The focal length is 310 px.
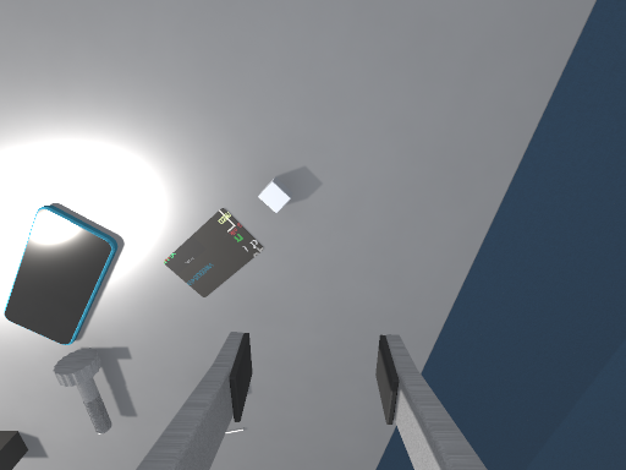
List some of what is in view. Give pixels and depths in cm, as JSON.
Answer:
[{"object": "card", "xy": [213, 253], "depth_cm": 29.8}, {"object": "phone", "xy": [59, 274], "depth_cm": 30.1}, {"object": "bolt", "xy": [82, 375], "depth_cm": 31.9}, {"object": "block", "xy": [275, 195], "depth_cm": 25.6}]

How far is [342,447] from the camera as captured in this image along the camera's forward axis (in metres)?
0.402

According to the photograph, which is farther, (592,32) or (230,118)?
(592,32)

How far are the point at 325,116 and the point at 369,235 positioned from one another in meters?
0.111

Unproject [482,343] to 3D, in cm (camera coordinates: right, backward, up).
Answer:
(60.4, -111.3, -38.6)

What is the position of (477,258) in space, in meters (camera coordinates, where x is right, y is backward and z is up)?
(0.519, -0.986, -0.075)

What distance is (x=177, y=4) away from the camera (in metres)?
0.223

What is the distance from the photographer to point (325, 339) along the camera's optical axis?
33.6 cm

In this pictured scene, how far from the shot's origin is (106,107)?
0.821ft

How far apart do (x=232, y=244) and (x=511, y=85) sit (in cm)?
26.4

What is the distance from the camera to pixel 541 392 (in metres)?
1.198

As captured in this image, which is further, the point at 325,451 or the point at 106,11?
the point at 325,451

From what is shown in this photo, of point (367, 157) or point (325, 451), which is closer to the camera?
point (367, 157)

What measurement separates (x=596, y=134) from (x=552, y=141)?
0.370 feet

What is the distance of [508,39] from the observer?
228 millimetres

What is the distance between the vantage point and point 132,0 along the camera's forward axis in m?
0.223

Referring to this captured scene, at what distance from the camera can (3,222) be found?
0.951ft

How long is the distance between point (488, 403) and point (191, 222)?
1.404 meters
